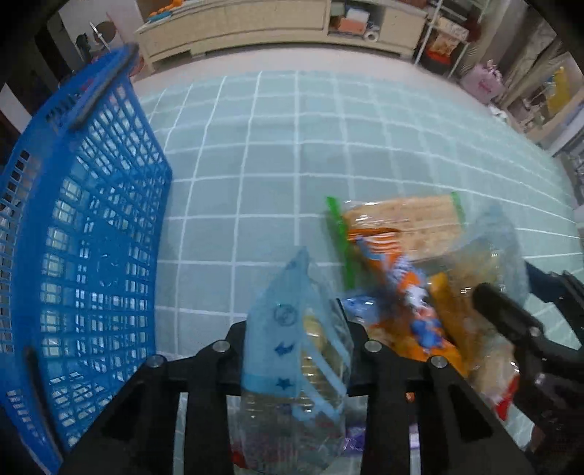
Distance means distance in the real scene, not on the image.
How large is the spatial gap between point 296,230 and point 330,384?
117 mm

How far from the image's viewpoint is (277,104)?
0.199 metres

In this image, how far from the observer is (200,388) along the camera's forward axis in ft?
0.173

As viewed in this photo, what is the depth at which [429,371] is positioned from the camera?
0.189 ft

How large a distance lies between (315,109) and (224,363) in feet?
0.743

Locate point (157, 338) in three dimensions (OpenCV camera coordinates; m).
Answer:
(-0.106, 0.072, 0.138)

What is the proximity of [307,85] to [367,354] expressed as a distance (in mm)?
262

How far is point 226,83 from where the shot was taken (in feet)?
0.692

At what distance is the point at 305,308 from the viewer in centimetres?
7.1

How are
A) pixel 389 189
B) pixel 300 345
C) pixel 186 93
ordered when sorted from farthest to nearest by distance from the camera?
pixel 186 93, pixel 389 189, pixel 300 345

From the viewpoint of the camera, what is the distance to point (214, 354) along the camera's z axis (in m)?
0.069

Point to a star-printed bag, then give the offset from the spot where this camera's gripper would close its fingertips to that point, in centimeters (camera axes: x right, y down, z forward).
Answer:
(292, 351), offset (-0.1, -0.2, -6.7)

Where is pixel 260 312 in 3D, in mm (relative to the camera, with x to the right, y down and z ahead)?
(-12, 24, 75)

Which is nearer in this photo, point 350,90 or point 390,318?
point 390,318

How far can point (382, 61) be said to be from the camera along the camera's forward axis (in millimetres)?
469

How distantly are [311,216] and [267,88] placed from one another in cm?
16.7

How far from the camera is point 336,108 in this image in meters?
0.199

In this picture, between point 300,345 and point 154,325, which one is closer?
point 300,345
